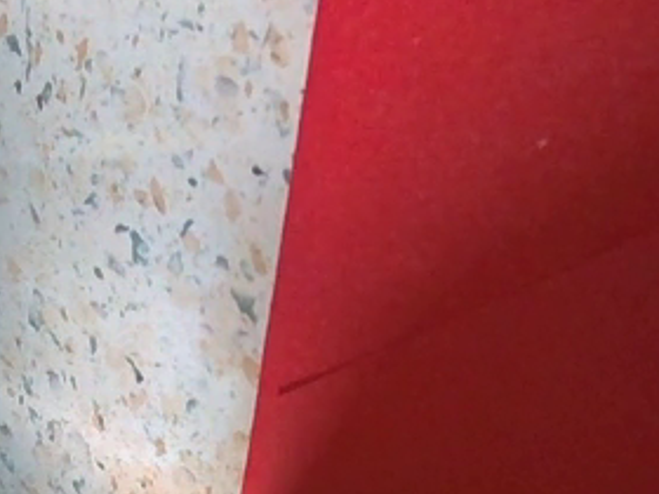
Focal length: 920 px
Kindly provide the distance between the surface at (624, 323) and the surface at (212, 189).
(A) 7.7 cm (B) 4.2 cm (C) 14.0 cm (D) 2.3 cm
B
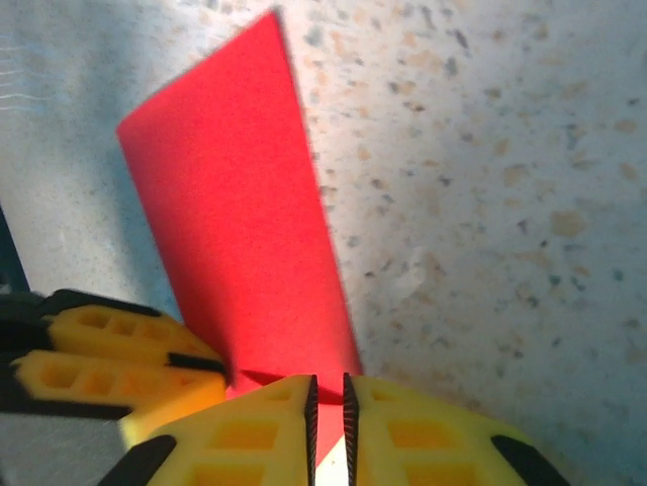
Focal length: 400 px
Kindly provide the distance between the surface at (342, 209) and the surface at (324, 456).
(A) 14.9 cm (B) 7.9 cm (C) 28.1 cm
B
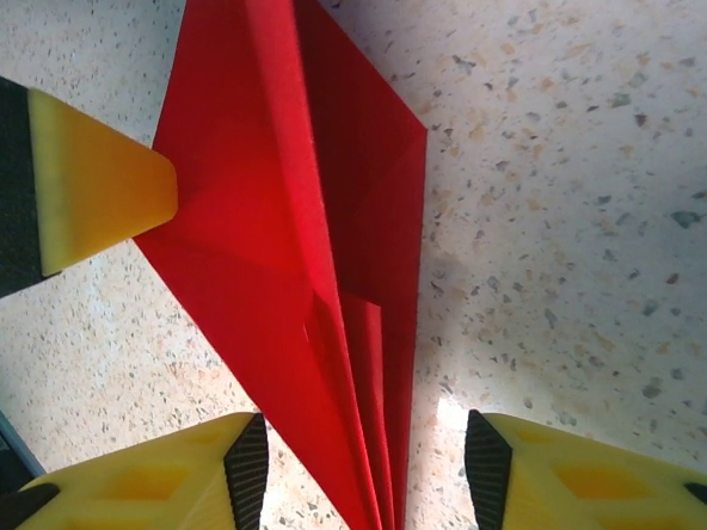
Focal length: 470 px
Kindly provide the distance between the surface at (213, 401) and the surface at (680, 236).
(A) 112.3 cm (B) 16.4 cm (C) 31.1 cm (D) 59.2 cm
B
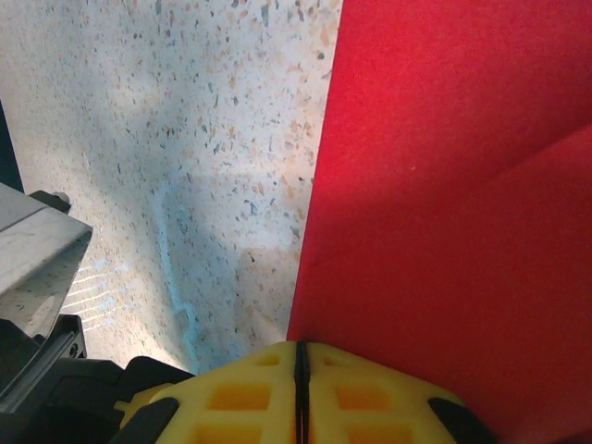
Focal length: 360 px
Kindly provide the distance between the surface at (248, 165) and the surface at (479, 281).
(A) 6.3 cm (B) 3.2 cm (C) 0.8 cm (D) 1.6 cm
A
